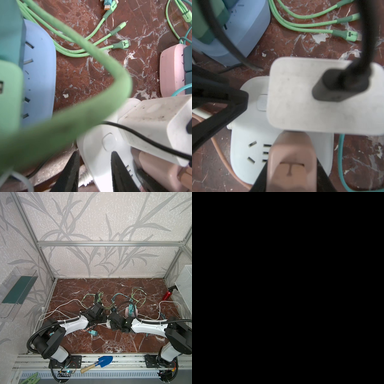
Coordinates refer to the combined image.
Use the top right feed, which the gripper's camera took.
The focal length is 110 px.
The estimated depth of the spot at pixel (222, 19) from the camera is 0.114 m.
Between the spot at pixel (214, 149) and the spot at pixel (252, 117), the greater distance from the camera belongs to the spot at pixel (214, 149).
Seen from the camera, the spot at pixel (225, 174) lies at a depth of 0.131 m.
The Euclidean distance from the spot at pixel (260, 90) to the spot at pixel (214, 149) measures 0.096 m.
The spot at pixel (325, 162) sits 0.105 m from the camera.
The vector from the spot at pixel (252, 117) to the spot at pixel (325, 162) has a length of 0.082 m.
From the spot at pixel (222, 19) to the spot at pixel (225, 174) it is 0.163 m.
